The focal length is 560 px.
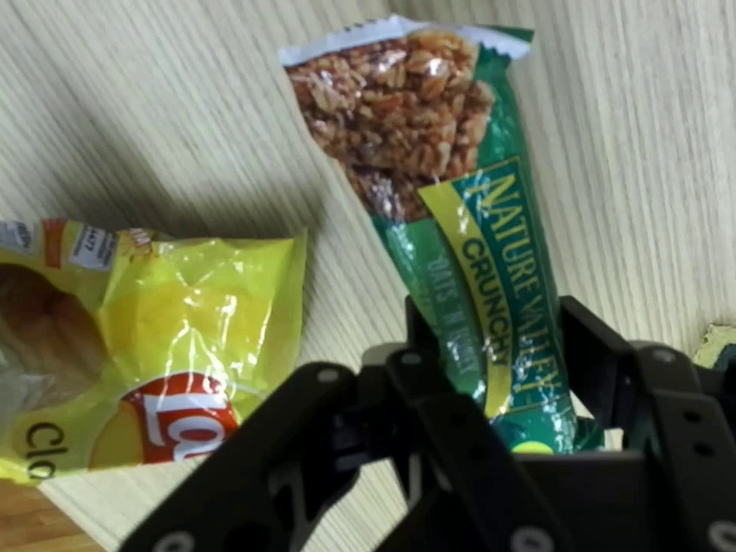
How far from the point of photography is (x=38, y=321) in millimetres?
174

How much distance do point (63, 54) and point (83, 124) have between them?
0.075 ft

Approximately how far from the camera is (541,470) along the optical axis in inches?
3.53

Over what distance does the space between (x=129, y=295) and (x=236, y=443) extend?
111mm

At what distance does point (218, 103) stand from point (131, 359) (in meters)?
0.090

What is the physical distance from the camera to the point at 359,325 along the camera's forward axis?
0.230 m

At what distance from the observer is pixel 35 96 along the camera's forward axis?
192 mm

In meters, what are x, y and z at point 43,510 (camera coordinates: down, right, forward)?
(0.553, -0.763, 1.361)

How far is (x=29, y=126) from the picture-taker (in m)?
0.198

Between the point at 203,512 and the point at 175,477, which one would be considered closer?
the point at 203,512

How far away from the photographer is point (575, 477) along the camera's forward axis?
88 mm

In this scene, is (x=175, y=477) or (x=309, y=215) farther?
(x=175, y=477)

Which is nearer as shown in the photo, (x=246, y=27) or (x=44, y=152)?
(x=246, y=27)

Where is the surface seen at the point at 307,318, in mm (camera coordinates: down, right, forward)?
(17, -25, 231)

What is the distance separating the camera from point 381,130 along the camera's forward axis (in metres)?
0.123

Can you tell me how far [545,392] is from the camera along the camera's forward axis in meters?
0.147

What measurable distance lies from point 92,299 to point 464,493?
15.4 centimetres

